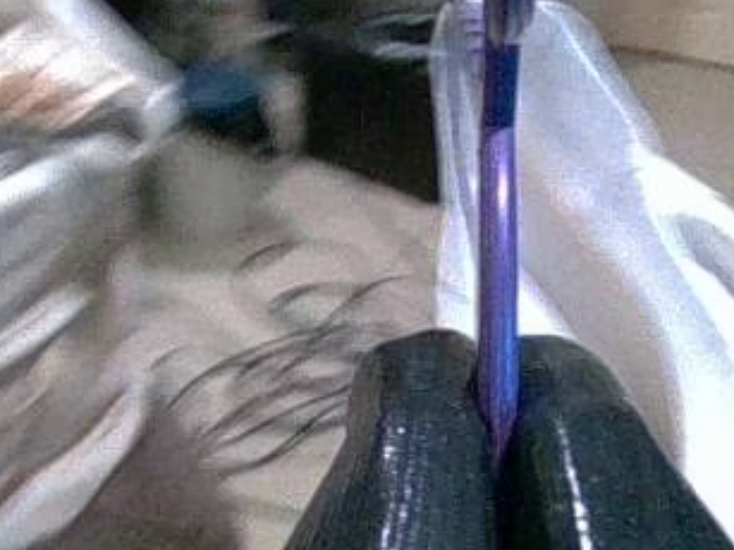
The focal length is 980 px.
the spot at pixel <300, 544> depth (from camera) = 6.9 cm
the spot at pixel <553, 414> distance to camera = 7.5 cm
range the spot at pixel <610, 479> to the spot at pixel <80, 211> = 58.2 cm
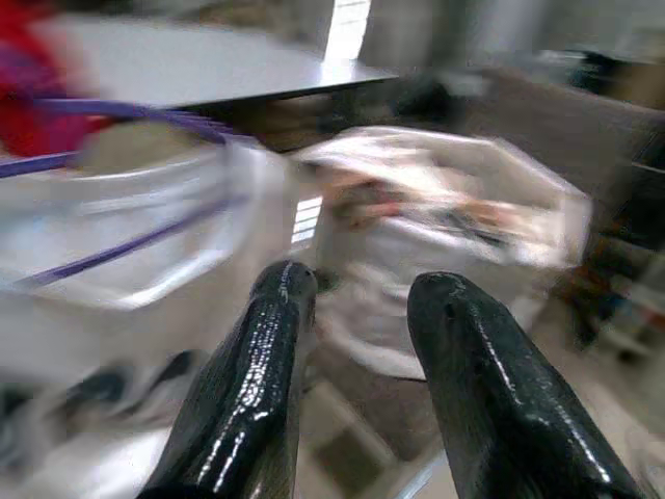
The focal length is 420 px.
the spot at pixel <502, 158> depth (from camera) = 78.1 cm
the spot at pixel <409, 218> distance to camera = 58.3 cm
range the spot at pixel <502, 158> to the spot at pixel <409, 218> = 31.5 cm
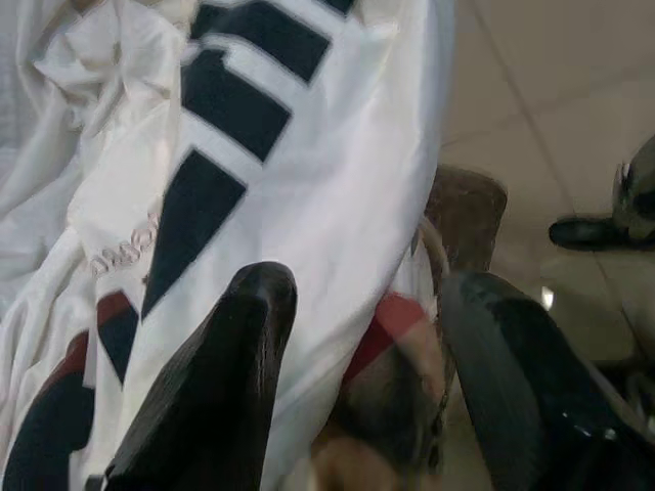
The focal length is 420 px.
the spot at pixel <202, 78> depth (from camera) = 16.7 cm
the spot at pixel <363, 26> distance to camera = 17.7 cm
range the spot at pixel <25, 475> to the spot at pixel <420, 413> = 16.8 cm
